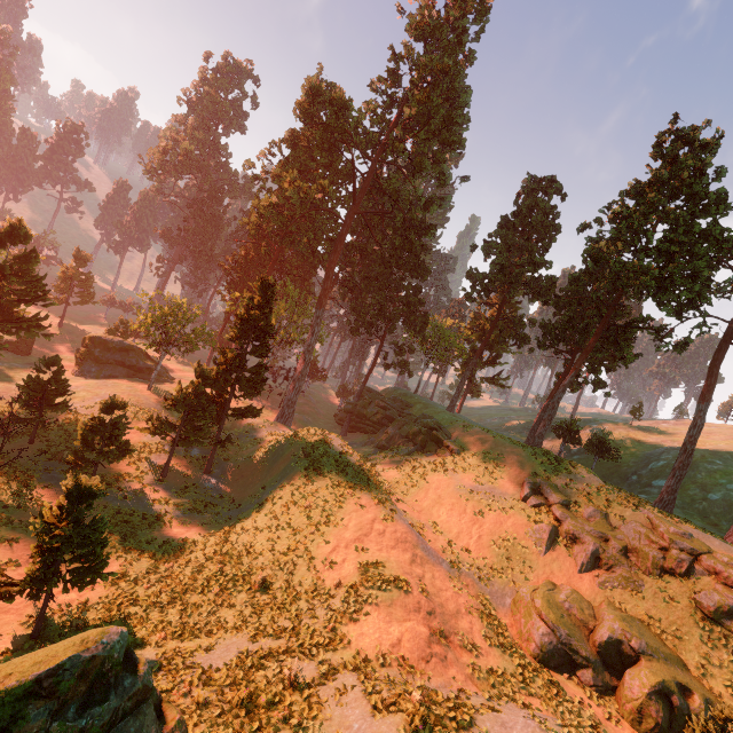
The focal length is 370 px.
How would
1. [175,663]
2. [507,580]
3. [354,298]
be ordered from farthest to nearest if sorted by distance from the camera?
[354,298] → [507,580] → [175,663]

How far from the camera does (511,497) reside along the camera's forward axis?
26.4 meters

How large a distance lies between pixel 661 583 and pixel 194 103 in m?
89.0

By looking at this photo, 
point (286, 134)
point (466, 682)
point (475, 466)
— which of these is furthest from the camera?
point (286, 134)

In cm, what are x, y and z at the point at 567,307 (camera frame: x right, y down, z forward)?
(2087, -613, 3806)

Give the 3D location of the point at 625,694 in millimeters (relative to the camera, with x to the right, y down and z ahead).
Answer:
(11220, 14192, 15852)

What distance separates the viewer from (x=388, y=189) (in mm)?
45312

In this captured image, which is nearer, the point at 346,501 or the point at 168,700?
the point at 168,700

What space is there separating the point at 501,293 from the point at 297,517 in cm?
4877

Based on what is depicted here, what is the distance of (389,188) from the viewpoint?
149 feet

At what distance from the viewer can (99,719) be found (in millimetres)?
7223

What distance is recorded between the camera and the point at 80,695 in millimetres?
7211

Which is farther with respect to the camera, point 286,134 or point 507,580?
point 286,134

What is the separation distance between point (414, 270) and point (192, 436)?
32390mm

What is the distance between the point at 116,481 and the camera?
2398cm

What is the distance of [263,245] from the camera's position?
1774 inches

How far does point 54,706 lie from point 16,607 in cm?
1125

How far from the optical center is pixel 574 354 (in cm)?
3903

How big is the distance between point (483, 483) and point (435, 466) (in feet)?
13.2

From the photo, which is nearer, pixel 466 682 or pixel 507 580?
pixel 466 682

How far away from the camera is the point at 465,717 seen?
35.7 feet

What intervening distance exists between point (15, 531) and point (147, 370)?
26207 mm

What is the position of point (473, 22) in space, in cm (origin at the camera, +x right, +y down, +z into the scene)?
(1235, -3970, 4228)
